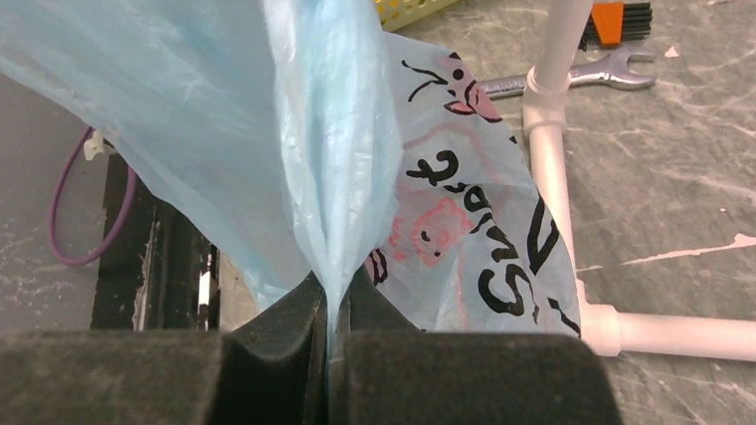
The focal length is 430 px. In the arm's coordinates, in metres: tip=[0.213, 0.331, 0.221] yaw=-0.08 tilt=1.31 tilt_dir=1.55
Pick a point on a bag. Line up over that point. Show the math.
Bag: pixel (349, 103)
Spot straight below the gripper: (342, 260)
Offset right in the image: about 0.015 m
Offset up in the image: about 0.020 m
Image right, in the arm's axes = (cos(yaw), sin(yaw)) = (cos(-0.08), sin(-0.08)) = (0.997, -0.080)
Image up, in the arm's axes = (-sin(yaw), cos(yaw)) = (0.080, 0.997)
Move = offset right * image right + offset up * image up = 0.015 * (0.997, -0.080) + 0.020 * (0.080, 0.997) = (0.017, 0.019) m
Goal = tip + move = (0.213, 0.331) + (0.017, 0.019) = (0.230, 0.350) m
Length of the move = sqrt(0.017^2 + 0.019^2) = 0.025 m
Lined up before the move (within 0.02 m)? 0.025 >= 0.02, so no
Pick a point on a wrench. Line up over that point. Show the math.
Wrench: pixel (607, 71)
Spot straight below the gripper: (342, 260)
Offset right in the image: about 0.191 m
Offset up in the image: about 0.226 m
Image right, in the arm's axes = (cos(yaw), sin(yaw)) = (cos(-0.08), sin(-0.08)) = (0.997, -0.080)
Image up, in the arm's axes = (-sin(yaw), cos(yaw)) = (0.080, 0.997)
Move = offset right * image right + offset up * image up = 0.191 * (0.997, -0.080) + 0.226 * (0.080, 0.997) = (0.209, 0.210) m
Goal = tip + move = (0.213, 0.331) + (0.209, 0.210) = (0.422, 0.541) m
Length of the move = sqrt(0.209^2 + 0.210^2) = 0.296 m
Lined up before the move (within 0.02 m)? 0.296 >= 0.02, so no
